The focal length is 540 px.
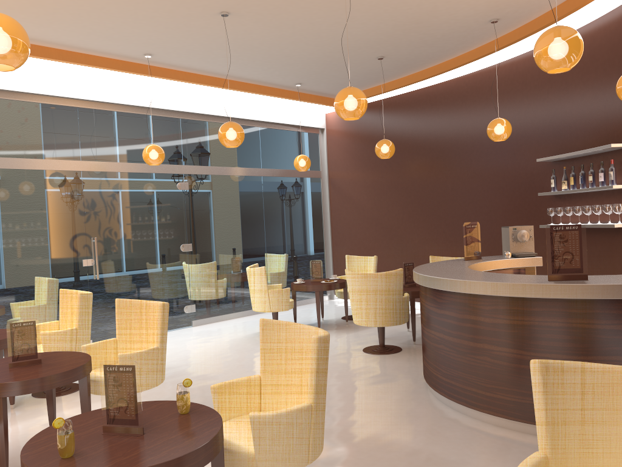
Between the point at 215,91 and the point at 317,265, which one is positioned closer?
the point at 317,265

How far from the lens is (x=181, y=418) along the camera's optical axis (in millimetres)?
2626

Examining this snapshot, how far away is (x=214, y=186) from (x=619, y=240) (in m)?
6.05

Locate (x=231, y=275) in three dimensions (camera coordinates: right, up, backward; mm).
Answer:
(-1380, -724, -9379)

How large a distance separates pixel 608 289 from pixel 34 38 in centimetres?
665

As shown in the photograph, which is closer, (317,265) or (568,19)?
(568,19)

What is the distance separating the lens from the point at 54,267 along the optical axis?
734cm

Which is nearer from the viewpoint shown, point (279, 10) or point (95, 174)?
point (279, 10)

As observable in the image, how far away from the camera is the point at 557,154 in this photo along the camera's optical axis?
7053 mm

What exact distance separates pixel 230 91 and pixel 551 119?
5.02m

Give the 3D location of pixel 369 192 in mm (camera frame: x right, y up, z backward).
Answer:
(1115, 780, -10246)

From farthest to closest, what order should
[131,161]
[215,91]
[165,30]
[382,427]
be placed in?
[215,91] → [131,161] → [165,30] → [382,427]

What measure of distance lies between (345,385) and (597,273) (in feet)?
11.5

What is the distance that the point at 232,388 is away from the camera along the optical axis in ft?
10.6

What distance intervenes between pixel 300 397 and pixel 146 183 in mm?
5922

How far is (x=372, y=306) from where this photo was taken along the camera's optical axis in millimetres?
6251

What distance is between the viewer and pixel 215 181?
9.20 meters

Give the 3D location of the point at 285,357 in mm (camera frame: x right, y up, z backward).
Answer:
(-154, -756, -3294)

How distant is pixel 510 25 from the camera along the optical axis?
6929 mm

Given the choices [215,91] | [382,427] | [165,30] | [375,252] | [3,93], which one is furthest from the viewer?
[375,252]

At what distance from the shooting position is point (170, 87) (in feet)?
28.0

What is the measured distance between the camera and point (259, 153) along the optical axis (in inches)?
389

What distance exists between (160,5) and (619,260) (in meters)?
5.83
